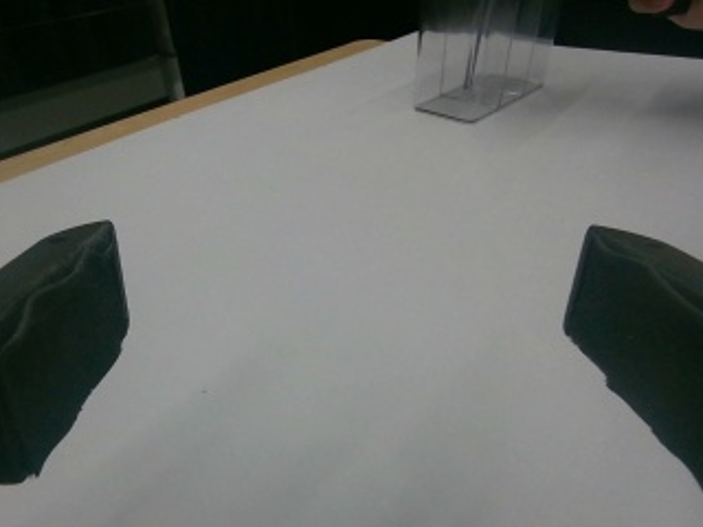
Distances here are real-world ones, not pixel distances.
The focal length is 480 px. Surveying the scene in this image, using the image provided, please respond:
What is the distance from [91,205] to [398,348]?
0.748ft

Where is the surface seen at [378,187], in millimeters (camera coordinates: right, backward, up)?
(17, -314, 49)

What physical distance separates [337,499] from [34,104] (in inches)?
69.83

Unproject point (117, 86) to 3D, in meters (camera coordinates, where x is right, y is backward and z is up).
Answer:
(-0.852, -1.666, 0.645)

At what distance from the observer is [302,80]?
1.683 ft

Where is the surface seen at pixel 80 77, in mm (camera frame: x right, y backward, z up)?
(-959, -1604, 658)

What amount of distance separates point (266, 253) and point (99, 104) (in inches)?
68.05

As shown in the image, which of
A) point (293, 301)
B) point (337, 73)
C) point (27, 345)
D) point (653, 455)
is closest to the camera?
point (27, 345)

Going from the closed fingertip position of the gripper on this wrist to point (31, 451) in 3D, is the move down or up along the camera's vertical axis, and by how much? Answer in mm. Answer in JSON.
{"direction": "down", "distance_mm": 25}

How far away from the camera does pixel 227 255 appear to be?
0.255 meters

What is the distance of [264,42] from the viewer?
2309mm

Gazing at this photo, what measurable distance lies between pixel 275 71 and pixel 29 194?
0.374 m

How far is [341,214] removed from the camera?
28.8cm

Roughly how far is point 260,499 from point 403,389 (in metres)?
0.066

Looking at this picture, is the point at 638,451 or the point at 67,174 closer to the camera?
the point at 638,451

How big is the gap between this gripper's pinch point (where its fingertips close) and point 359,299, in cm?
11.5

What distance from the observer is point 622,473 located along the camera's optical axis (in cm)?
15.9

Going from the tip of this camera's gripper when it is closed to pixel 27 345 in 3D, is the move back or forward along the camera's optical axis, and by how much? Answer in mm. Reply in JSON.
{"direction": "back", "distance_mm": 50}

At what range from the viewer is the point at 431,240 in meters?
0.265

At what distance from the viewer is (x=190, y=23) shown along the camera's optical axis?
1983 millimetres

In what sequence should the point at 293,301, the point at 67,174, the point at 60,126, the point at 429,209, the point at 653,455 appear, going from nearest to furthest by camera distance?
the point at 653,455
the point at 293,301
the point at 429,209
the point at 67,174
the point at 60,126

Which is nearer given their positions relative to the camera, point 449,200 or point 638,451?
point 638,451

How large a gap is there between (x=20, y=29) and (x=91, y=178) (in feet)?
5.152

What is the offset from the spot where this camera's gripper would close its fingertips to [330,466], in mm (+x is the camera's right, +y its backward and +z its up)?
(-8, -47, -66)

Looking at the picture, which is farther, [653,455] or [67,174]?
[67,174]

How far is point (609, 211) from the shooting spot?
0.288 m

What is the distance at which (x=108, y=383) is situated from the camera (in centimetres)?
18.5
